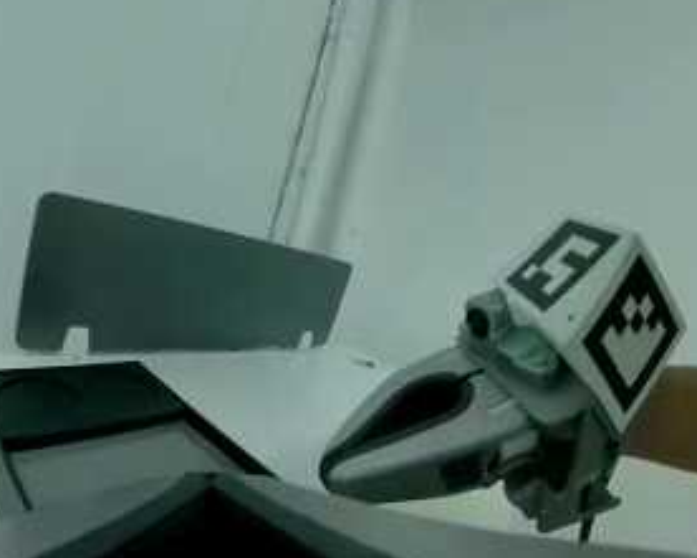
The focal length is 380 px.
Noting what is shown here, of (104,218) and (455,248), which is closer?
(104,218)

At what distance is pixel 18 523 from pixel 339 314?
3.744 ft

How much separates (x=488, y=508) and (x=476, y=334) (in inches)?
18.19

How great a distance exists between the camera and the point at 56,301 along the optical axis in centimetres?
42.7

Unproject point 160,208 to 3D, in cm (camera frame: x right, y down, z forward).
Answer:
(-34.9, -14.0, 65.5)

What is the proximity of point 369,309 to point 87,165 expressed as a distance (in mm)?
864

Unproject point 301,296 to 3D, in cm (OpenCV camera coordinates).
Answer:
(-11.0, 4.3, 92.4)

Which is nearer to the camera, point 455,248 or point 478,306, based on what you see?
point 478,306

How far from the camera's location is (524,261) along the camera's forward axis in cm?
22.8

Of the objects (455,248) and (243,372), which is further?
(455,248)

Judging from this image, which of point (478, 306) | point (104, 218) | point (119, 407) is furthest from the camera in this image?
point (104, 218)

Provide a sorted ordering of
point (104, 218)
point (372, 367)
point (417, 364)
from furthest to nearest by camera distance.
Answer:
point (372, 367), point (104, 218), point (417, 364)

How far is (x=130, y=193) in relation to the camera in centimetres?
59.1

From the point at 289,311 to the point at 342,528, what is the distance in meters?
0.84

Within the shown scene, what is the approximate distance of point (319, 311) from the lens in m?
1.01

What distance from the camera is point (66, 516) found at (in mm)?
57

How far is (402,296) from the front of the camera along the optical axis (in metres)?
1.14

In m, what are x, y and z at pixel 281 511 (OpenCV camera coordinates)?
(-0.013, 0.055, 0.082)

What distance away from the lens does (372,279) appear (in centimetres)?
116.8

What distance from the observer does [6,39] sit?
343mm

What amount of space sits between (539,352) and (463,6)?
1316 mm

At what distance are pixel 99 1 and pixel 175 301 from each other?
53.9cm

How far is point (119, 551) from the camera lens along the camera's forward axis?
53 mm
